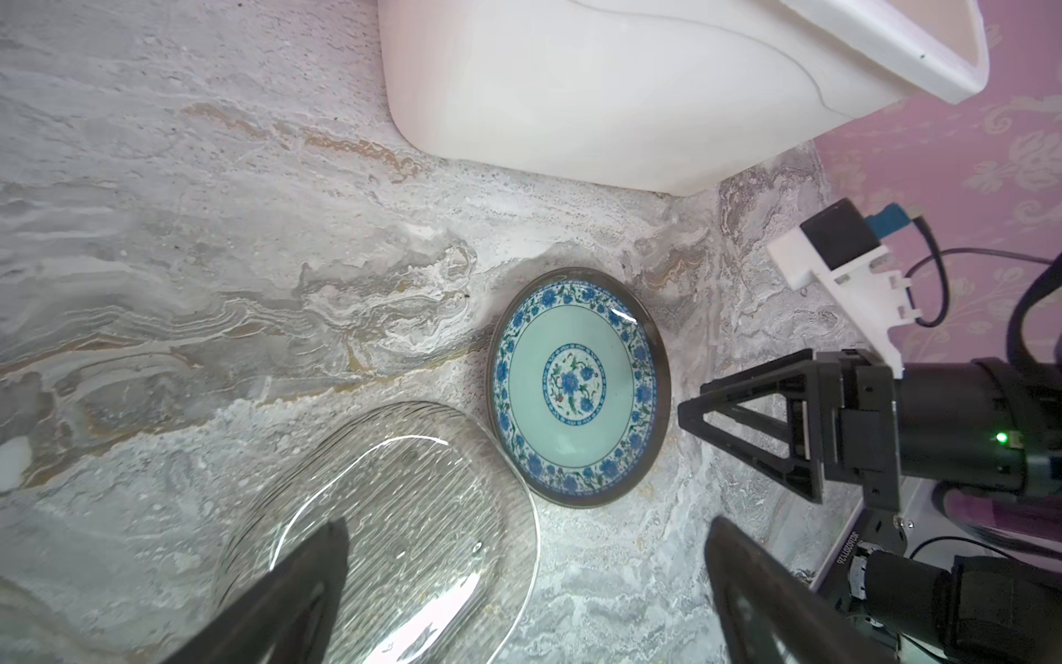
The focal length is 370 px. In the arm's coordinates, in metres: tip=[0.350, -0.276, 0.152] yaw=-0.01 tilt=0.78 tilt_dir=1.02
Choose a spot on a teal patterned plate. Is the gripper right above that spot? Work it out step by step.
Teal patterned plate: pixel (577, 390)
Going straight down, the gripper lands at: (419, 460)
Offset right in the image ≈ 0.110 m
Offset up in the image ≈ 0.038 m
Image right, in the arm's axes = (cos(yaw), sin(yaw)) = (cos(-0.01), sin(-0.01)) = (1.000, -0.010)
Image up, in the arm's axes = (-sin(yaw), cos(yaw)) = (0.010, 1.000)
Move = offset right * image right + offset up * image up = 0.110 * (1.000, -0.010) + 0.038 * (0.010, 1.000) = (0.110, 0.037) m
Goal = tip + move = (0.350, -0.276) + (0.110, 0.037) = (0.460, -0.239) m
Distance to move = sqrt(0.110^2 + 0.037^2) = 0.116 m
Lined up (within 0.02 m)? 0.116 >= 0.02, so no
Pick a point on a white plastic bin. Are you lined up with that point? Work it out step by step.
White plastic bin: pixel (574, 86)
Going straight down, the gripper lands at: (419, 460)
Offset right in the image ≈ 0.045 m
Offset up in the image ≈ 0.171 m
Image right, in the arm's axes = (cos(yaw), sin(yaw)) = (cos(-0.01), sin(-0.01)) = (1.000, -0.010)
Image up, in the arm's axes = (-sin(yaw), cos(yaw)) = (0.010, 1.000)
Move = offset right * image right + offset up * image up = 0.045 * (1.000, -0.010) + 0.171 * (0.010, 1.000) = (0.047, 0.171) m
Goal = tip + move = (0.350, -0.276) + (0.047, 0.171) = (0.397, -0.105) m
Distance to move = sqrt(0.047^2 + 0.171^2) = 0.177 m
Lined up (within 0.02 m)? 0.177 >= 0.02, so no
